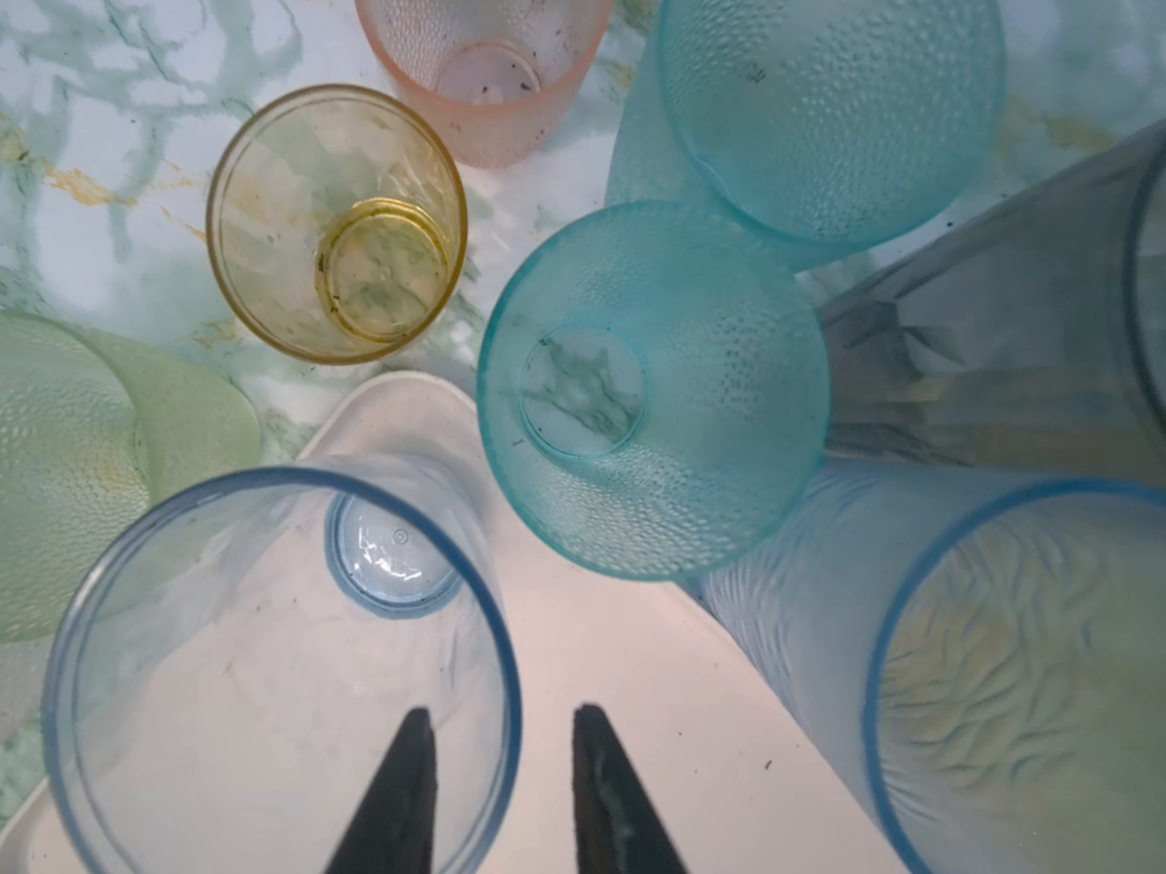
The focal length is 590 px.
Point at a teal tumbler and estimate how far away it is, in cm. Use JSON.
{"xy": [616, 456], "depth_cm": 23.9}
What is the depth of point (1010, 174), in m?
0.251
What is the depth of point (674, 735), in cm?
24.7
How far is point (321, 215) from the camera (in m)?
0.240
